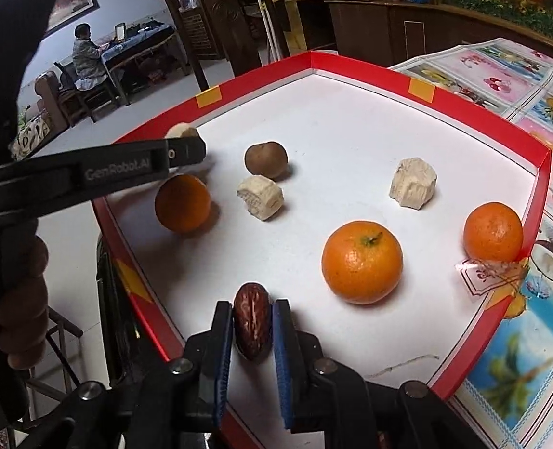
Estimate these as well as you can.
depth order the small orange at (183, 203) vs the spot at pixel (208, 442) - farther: The small orange at (183, 203)
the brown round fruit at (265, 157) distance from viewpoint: 167 mm
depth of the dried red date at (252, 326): 112 mm
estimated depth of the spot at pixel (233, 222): 163 mm
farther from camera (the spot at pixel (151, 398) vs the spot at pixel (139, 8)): The spot at pixel (139, 8)
